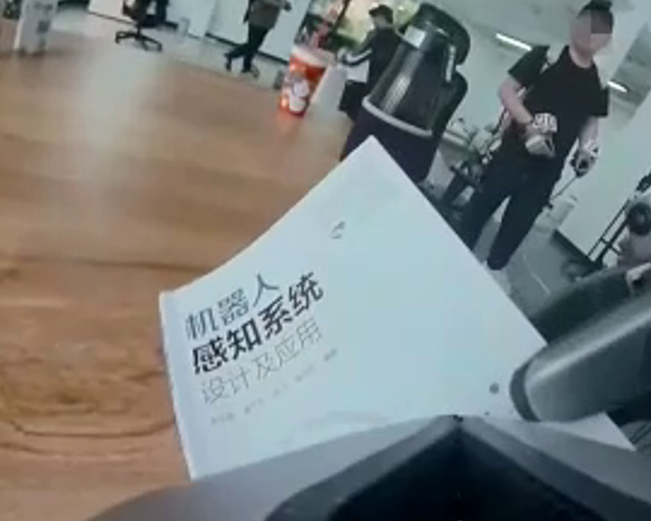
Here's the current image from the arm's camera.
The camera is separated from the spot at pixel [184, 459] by 19 centimeters.
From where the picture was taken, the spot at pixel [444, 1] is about 431 centimeters away.
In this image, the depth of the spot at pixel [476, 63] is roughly 434 centimeters.
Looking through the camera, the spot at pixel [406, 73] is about 36 centimeters away.
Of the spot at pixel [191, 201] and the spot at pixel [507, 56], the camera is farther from the spot at pixel [507, 56].
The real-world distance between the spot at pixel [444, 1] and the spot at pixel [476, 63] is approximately 107 centimeters.
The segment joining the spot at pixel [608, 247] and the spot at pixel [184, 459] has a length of 357 centimeters.
